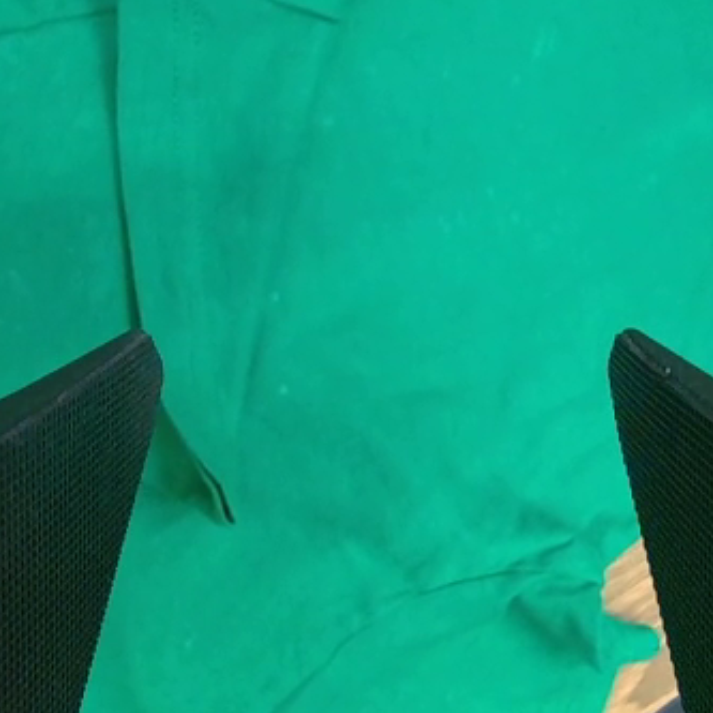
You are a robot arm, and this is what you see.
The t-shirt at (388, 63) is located 16.2 centimeters from the end effector's fingertips.
